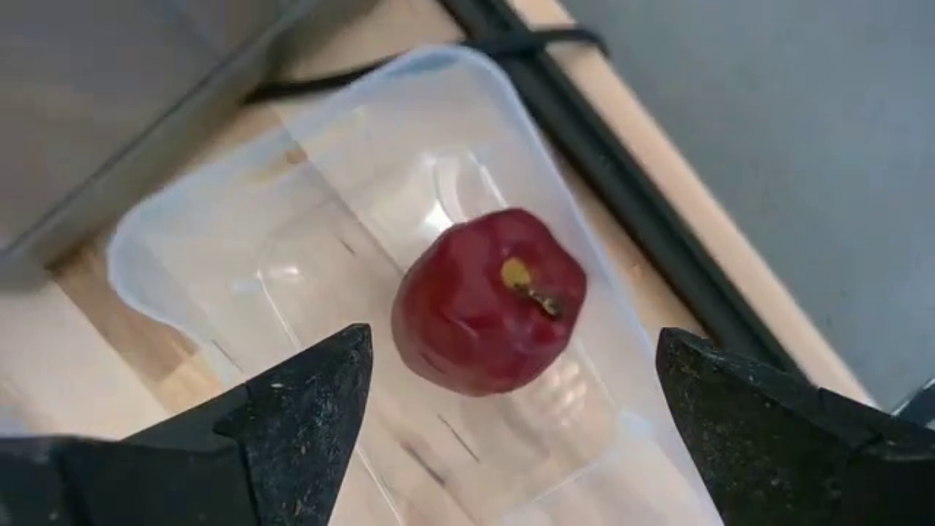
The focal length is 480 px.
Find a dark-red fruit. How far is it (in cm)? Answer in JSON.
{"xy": [490, 306], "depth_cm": 15.0}
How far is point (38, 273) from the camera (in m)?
0.217
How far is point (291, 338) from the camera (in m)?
0.228
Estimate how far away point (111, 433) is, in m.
0.228
